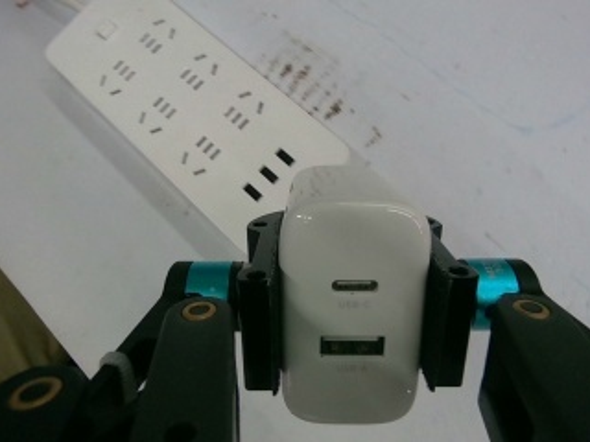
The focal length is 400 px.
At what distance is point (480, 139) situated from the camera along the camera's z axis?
0.249 m

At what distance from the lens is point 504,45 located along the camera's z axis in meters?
0.258

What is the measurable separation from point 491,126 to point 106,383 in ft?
0.838

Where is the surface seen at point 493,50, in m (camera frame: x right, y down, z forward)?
(0.129, -0.111, 0.258)

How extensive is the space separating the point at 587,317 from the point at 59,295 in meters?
0.328

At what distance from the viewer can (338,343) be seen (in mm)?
85

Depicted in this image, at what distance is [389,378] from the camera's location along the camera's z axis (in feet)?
0.286

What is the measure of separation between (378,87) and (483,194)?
0.316ft

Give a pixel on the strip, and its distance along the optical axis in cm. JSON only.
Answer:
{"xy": [185, 111], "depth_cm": 25.2}

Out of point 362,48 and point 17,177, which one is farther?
point 17,177

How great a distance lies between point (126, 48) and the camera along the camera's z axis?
268 mm

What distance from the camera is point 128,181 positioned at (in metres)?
0.281

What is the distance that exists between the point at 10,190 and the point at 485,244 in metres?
0.331

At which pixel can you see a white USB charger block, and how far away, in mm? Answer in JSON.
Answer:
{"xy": [353, 308], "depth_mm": 83}

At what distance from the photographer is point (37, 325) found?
29.0cm

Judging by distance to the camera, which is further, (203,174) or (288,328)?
(203,174)

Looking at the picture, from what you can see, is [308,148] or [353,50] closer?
[308,148]

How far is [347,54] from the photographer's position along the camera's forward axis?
27.3 cm

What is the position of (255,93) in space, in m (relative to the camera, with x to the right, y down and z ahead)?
(-0.024, -0.079, 0.247)
